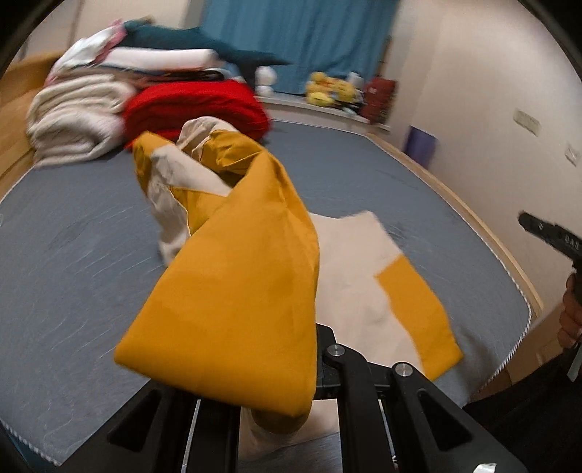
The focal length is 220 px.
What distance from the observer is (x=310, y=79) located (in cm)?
123.9

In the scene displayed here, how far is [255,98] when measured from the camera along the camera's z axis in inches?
28.62

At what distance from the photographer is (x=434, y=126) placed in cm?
111.4

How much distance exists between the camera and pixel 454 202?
772mm

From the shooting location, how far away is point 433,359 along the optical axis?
0.28 m

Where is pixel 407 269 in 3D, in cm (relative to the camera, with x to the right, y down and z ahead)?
(24.5, 4.6, 41.6)

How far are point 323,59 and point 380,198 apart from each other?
1.70 m

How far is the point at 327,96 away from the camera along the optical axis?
1.18 meters

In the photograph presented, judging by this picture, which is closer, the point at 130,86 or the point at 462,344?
the point at 462,344

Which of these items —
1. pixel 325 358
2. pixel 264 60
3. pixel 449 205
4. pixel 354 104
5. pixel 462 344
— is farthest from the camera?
pixel 354 104

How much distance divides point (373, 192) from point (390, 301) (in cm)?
46.4

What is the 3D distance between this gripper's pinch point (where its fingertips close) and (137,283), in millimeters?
293

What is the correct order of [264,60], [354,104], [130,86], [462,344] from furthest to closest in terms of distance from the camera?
1. [354,104]
2. [264,60]
3. [130,86]
4. [462,344]

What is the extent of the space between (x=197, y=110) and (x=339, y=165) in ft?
1.90

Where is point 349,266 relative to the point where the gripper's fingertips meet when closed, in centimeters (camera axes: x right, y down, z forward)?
(10.9, 0.0, 26.1)

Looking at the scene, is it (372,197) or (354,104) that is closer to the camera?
(372,197)

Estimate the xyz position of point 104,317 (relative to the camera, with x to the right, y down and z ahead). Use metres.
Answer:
(-0.274, 0.104, 0.234)

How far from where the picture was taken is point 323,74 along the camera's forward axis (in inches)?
46.75

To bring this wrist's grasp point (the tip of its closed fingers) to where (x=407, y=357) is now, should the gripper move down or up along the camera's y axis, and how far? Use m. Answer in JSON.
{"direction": "down", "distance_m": 0.131}

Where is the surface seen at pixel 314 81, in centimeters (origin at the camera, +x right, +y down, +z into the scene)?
(17.4, -113.9, 122.2)

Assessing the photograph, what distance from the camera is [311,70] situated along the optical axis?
151.1 cm

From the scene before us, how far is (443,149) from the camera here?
1.10 meters

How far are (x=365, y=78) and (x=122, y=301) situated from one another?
2.28m

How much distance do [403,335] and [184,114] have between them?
2.890ft

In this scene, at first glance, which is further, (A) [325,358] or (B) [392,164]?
(B) [392,164]

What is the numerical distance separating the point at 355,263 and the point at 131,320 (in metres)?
0.39

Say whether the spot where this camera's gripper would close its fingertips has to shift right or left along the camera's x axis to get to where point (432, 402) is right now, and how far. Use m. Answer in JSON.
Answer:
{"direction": "right", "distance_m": 0.046}
